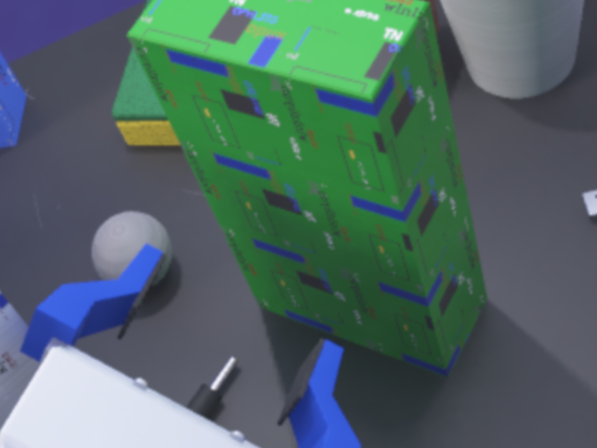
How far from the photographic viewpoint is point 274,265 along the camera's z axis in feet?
1.648

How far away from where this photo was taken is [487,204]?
21.85 inches

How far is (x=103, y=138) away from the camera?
63.2 cm

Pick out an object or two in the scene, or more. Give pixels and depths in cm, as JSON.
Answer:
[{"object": "ball", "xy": [127, 243], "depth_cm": 54.3}]

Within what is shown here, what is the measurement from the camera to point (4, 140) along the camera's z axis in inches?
25.16

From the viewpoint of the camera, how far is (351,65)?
371 mm

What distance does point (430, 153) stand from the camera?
1.373 feet

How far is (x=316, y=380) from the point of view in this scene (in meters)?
0.398

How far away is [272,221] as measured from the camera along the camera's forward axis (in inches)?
18.42
